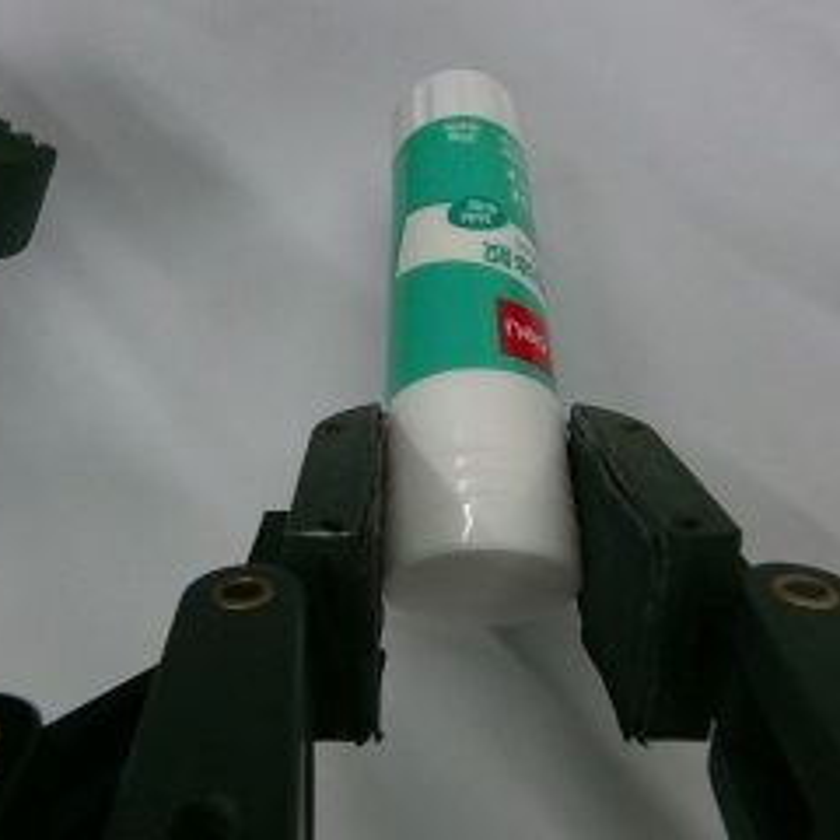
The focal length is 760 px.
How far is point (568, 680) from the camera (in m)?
0.119
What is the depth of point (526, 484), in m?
0.082
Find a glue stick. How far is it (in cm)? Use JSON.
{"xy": [477, 530], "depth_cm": 7.7}
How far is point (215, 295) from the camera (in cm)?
17.0
